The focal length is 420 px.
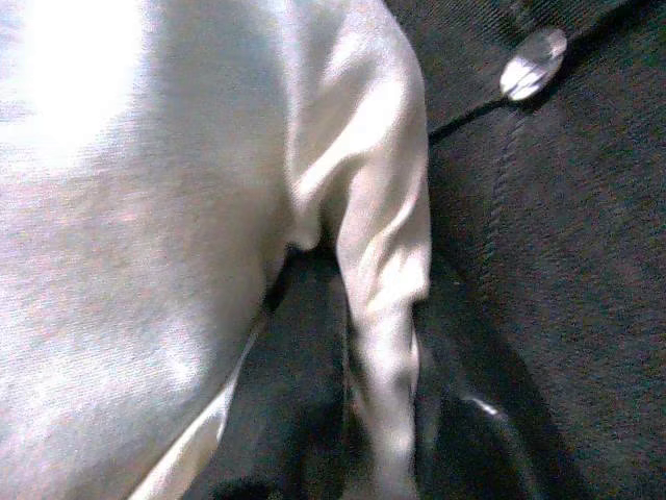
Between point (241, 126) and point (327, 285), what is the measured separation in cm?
3.0

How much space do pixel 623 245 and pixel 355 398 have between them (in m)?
0.055

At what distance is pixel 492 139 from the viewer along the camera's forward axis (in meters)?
0.096

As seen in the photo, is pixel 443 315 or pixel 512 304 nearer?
pixel 443 315

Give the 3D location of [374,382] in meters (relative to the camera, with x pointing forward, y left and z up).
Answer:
(0.070, -0.007, -0.023)

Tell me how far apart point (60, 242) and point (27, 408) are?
2.4 cm

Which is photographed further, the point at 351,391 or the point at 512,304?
the point at 512,304

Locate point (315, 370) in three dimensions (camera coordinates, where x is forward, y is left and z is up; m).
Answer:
(0.061, 0.002, -0.018)

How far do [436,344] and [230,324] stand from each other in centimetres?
3.3

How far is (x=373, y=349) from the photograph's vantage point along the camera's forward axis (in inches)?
2.78

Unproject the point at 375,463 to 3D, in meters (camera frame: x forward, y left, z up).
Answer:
(0.070, -0.007, -0.036)

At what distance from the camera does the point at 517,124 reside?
9.1 centimetres

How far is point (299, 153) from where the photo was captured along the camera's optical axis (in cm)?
7.3

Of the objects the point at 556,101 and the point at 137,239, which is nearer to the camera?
the point at 137,239

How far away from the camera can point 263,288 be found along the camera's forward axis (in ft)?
0.247

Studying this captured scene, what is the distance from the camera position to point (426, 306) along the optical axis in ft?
0.230

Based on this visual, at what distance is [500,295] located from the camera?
0.093m

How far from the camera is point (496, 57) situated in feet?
0.312

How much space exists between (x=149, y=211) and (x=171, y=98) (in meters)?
0.017

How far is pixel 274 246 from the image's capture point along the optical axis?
76 mm

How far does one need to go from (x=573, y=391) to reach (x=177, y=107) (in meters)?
0.088
